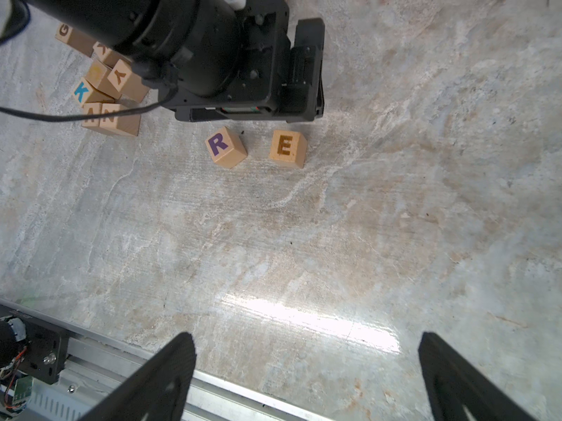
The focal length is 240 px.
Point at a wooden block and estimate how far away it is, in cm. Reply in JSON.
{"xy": [226, 149], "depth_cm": 25.7}
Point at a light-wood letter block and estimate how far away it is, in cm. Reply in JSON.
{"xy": [123, 78], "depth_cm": 30.0}
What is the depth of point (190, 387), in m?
0.286
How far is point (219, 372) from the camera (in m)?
0.278
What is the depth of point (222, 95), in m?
0.160
